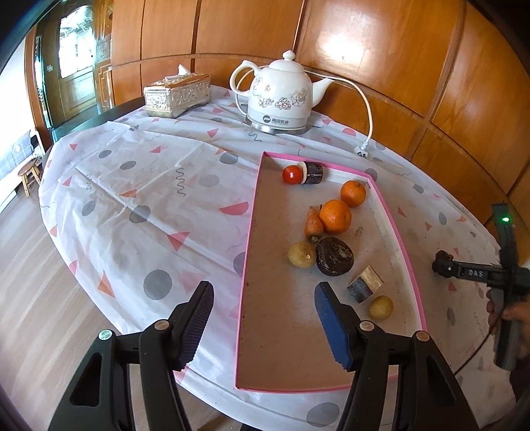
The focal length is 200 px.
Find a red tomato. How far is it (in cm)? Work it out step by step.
Location: (291, 175)
Edge pixels: (282, 175), (302, 173)
Apparent size = sqrt((302 - 282)^2 + (175 - 173)^2) = 20 px
Real size ≈ 2.9 cm
Depth = focal length * real size / apparent size = 200 * 2.9 / 20 = 29.0 cm
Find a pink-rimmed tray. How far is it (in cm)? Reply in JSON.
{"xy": [284, 352], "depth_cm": 15.2}
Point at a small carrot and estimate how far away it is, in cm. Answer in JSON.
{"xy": [313, 231], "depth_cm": 22.2}
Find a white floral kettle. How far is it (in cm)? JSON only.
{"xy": [282, 94], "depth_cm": 35.3}
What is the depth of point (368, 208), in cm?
29.3
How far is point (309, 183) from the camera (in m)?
0.29
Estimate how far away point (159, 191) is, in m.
0.26
